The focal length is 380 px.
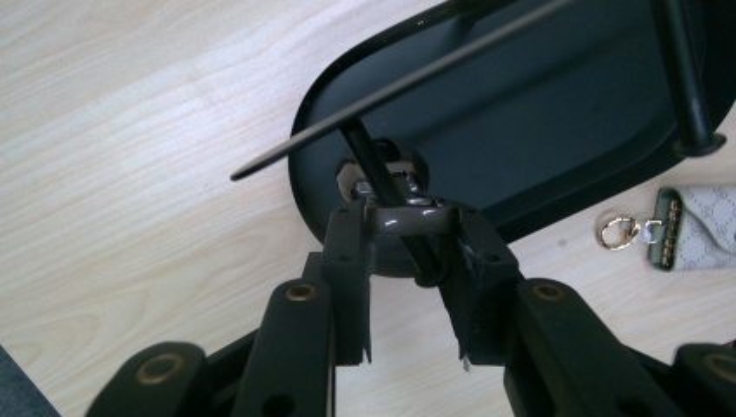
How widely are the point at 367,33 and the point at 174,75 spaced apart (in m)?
0.12

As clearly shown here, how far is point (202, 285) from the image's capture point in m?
0.27

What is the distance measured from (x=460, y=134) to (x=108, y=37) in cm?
22.9

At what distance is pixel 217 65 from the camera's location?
23.5cm

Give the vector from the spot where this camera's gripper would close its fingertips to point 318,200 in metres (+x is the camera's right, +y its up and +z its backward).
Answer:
(-0.044, 0.013, -0.148)

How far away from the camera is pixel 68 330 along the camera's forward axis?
272 millimetres

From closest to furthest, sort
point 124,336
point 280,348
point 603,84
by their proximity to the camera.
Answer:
point 280,348 < point 603,84 < point 124,336

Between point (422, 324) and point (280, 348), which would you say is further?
point (422, 324)

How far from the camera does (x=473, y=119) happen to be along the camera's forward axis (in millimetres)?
254

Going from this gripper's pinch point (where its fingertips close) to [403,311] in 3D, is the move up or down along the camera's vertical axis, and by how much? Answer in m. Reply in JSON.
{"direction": "down", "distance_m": 0.071}

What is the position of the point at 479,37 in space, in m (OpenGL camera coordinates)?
(0.072, 0.110, -0.241)

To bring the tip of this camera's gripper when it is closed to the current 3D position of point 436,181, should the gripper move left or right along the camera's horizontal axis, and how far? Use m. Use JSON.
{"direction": "right", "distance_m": 0.038}

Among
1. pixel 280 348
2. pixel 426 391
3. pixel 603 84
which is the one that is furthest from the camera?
pixel 426 391

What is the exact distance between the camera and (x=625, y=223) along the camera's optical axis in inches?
11.12

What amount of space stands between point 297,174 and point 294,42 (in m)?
0.08

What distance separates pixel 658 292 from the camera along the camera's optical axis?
301 mm

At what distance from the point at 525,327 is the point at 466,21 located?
0.733 feet

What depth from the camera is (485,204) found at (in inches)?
10.66

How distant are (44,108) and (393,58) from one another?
0.22 m

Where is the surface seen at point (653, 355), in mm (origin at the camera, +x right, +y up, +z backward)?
(240, -123, -315)

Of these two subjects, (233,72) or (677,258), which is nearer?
(233,72)

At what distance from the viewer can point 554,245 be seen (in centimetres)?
28.4

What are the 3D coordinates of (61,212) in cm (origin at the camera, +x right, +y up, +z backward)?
(-20.6, -0.3, -25.1)

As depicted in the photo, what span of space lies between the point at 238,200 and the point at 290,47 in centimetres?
10.6

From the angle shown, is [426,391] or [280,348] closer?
[280,348]

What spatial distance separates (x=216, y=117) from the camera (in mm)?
243

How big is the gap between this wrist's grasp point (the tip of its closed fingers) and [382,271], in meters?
0.15
